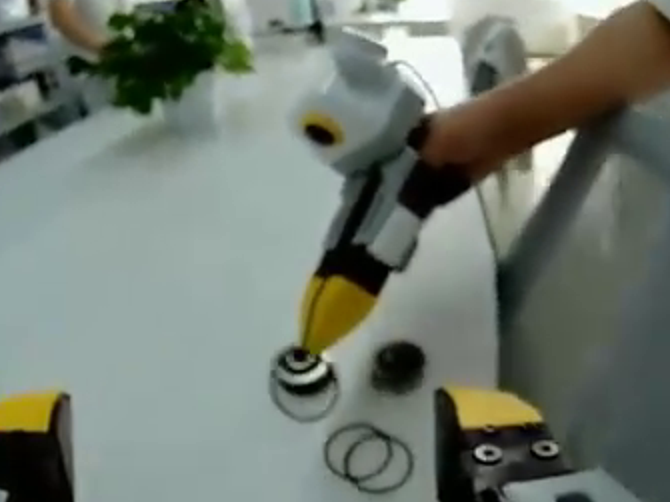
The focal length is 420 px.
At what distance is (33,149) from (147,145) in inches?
18.72

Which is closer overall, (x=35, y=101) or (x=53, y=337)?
(x=53, y=337)

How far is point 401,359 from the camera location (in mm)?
302

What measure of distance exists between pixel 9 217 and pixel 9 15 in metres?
1.91

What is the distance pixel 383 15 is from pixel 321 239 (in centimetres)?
391.8

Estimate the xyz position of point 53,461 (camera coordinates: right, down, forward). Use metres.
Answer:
(-0.058, 0.050, 0.071)

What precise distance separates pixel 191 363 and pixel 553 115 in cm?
34.6

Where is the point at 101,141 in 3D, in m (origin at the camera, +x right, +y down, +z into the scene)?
(-0.576, -0.268, 0.914)

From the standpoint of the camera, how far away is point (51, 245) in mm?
503

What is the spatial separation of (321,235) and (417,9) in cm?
481.6

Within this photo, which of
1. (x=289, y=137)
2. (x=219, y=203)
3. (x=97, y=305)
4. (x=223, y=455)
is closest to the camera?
(x=223, y=455)

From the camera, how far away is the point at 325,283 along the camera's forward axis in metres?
0.26

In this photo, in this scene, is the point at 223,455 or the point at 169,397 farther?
the point at 169,397

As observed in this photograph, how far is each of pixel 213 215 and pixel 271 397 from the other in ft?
1.02

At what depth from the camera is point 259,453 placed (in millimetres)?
262

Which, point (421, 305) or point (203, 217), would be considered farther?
point (203, 217)

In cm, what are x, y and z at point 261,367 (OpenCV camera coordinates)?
(-5.6, 9.3, 32.8)

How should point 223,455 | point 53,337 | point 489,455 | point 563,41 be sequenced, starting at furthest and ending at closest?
point 563,41
point 53,337
point 223,455
point 489,455

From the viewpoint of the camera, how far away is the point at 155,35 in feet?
2.41

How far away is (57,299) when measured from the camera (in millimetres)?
402

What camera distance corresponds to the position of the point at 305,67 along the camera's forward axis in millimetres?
1396

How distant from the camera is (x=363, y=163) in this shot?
278 mm

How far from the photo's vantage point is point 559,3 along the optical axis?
394.5 centimetres
